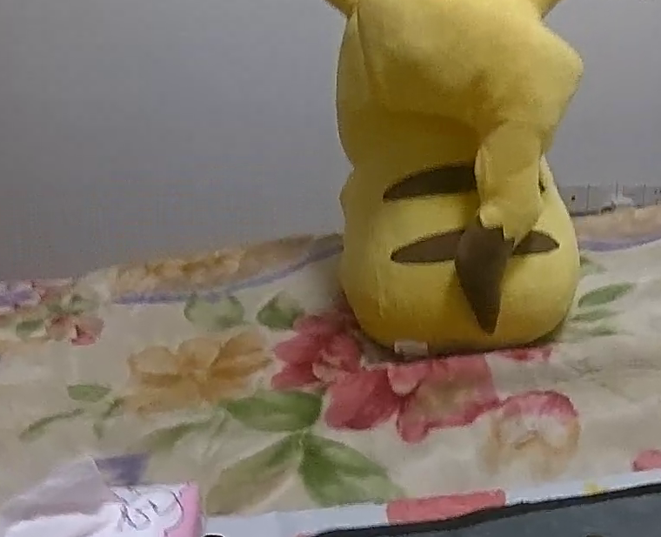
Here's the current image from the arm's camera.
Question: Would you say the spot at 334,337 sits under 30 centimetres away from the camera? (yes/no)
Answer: No.

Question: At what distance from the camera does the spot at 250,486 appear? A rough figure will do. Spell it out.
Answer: Forty-five centimetres.

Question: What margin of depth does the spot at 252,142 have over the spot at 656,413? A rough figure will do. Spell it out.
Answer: One hundred seven centimetres.

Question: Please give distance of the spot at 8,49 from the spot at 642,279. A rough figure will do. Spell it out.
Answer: One hundred forty-nine centimetres.

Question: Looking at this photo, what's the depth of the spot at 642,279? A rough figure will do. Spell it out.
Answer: Seventy-one centimetres.

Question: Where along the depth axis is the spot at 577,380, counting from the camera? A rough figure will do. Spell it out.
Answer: Fifty-four centimetres.

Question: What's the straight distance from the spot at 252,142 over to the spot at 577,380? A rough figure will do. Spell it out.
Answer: One hundred sixteen centimetres.

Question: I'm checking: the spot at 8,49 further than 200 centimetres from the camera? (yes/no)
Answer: No.

